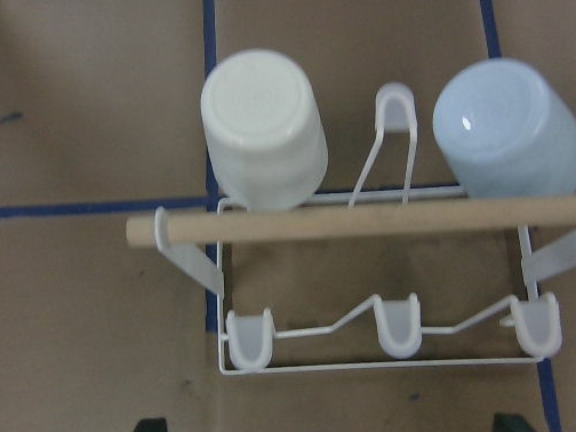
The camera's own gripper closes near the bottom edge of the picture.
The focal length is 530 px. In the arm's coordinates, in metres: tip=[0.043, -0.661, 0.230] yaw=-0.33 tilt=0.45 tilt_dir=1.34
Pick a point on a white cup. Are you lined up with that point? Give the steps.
White cup: at (263, 129)
Where the gripper would land: (324, 424)
Gap right in the image ≈ -0.025 m
Gap up in the image ≈ 0.139 m
Image right, in the arm's axes = (cos(yaw), sin(yaw)) = (cos(-0.33), sin(-0.33)) = (0.946, -0.324)
Image up, in the arm's axes = (-sin(yaw), cos(yaw)) = (0.324, 0.946)
Move = gap right * image right + gap up * image up = -0.025 * (0.946, -0.324) + 0.139 * (0.324, 0.946) = (0.021, 0.140) m
Target = tip + move = (0.043, -0.661) + (0.021, 0.140) = (0.064, -0.521) m
Length of the move = sqrt(0.021^2 + 0.140^2) = 0.142 m
Lined up (within 0.02 m)? 0.142 >= 0.02, so no
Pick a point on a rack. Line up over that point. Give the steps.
Rack: at (397, 330)
Where the gripper would land: (324, 424)
Gap right in the image ≈ 0.033 m
Gap up in the image ≈ 0.040 m
Image right, in the arm's axes = (cos(yaw), sin(yaw)) = (cos(-0.33), sin(-0.33)) = (0.946, -0.324)
Image up, in the arm's axes = (-sin(yaw), cos(yaw)) = (0.324, 0.946)
Move = gap right * image right + gap up * image up = 0.033 * (0.946, -0.324) + 0.040 * (0.324, 0.946) = (0.044, 0.027) m
Target = tip + move = (0.043, -0.661) + (0.044, 0.027) = (0.087, -0.634) m
Length of the move = sqrt(0.044^2 + 0.027^2) = 0.052 m
Already lined up (within 0.02 m)? 0.052 >= 0.02, so no
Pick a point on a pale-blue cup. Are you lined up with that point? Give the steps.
Pale-blue cup: at (511, 142)
Where the gripper would land: (324, 424)
Gap right in the image ≈ 0.096 m
Gap up in the image ≈ 0.130 m
Image right, in the arm's axes = (cos(yaw), sin(yaw)) = (cos(-0.33), sin(-0.33)) = (0.946, -0.324)
Image up, in the arm's axes = (-sin(yaw), cos(yaw)) = (0.324, 0.946)
Move = gap right * image right + gap up * image up = 0.096 * (0.946, -0.324) + 0.130 * (0.324, 0.946) = (0.133, 0.092) m
Target = tip + move = (0.043, -0.661) + (0.133, 0.092) = (0.176, -0.569) m
Length of the move = sqrt(0.133^2 + 0.092^2) = 0.162 m
Lined up (within 0.02 m)? 0.162 >= 0.02, so no
